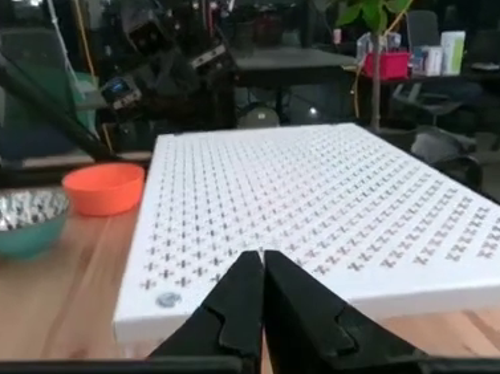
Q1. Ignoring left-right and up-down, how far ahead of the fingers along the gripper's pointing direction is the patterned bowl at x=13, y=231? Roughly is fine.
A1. 32 cm

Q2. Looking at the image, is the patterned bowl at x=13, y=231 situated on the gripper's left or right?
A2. left

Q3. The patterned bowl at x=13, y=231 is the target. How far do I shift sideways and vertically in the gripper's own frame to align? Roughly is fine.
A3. left by 24 cm / down by 14 cm

